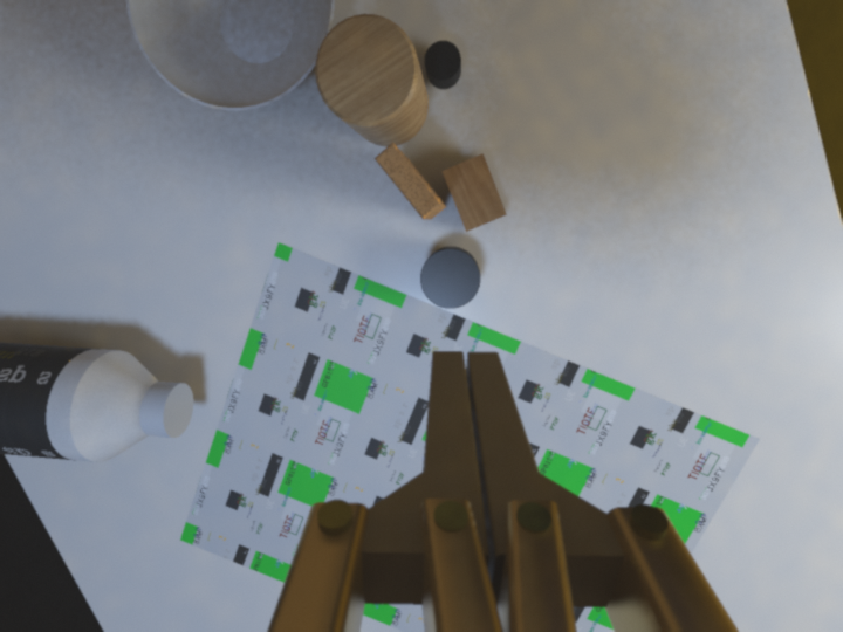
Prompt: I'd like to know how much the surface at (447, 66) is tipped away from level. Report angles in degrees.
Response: 0°

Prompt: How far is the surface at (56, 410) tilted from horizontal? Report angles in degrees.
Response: 16°

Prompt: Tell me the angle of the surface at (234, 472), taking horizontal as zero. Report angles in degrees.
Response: 0°

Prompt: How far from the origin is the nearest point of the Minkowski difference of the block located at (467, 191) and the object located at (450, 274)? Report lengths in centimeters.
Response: 1 centimeter

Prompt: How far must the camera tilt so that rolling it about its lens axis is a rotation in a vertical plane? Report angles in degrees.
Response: 78°

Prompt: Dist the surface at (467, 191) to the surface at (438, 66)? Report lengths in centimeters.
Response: 6 centimeters

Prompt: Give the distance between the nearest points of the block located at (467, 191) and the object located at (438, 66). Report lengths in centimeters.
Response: 4 centimeters

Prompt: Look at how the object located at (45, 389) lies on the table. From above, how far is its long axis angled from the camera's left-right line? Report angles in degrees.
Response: 3°

